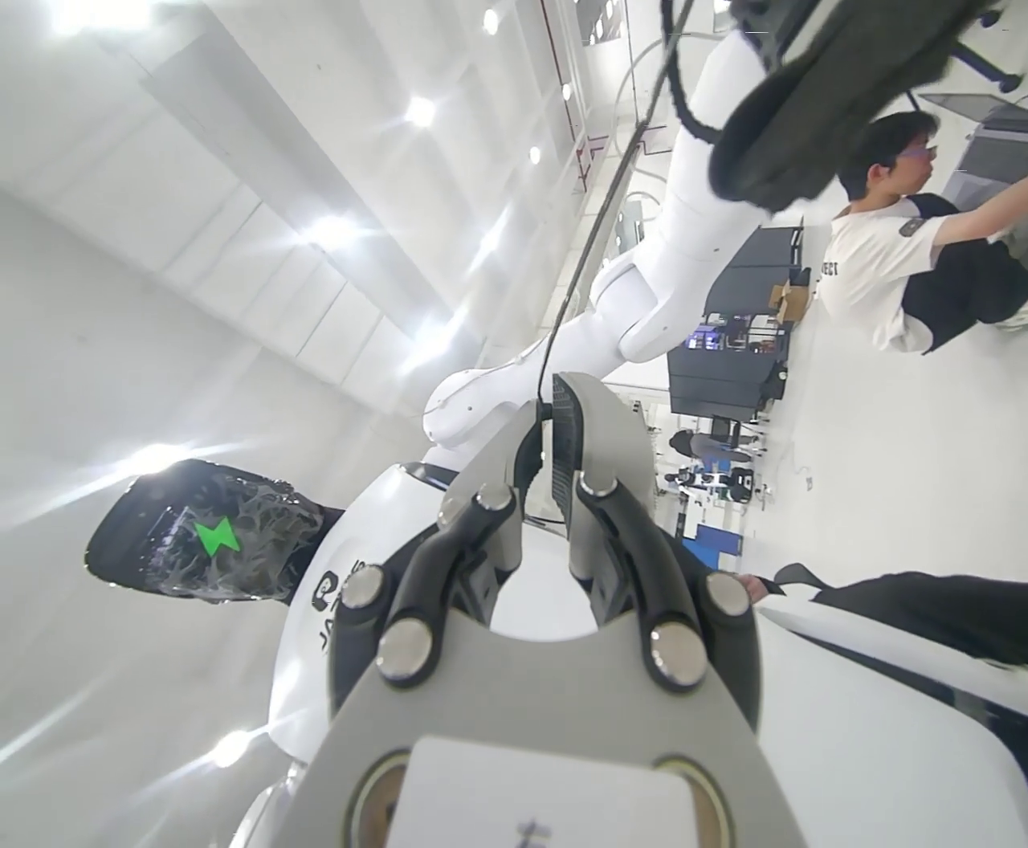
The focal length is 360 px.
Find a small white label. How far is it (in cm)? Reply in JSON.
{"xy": [466, 793], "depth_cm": 4.6}
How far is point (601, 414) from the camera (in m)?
0.11
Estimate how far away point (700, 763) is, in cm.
4.9
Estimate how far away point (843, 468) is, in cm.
239.1
